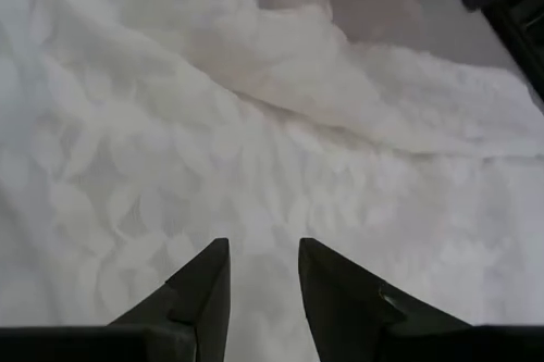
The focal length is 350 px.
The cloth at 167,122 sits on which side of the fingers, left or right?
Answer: Easy: left.
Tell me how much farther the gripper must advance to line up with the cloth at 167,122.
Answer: 82 millimetres ahead.
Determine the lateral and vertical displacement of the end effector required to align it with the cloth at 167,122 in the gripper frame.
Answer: It's 43 millimetres to the left and 29 millimetres up.
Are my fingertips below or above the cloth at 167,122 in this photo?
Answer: In the photo, the fingertips are below the cloth at 167,122.
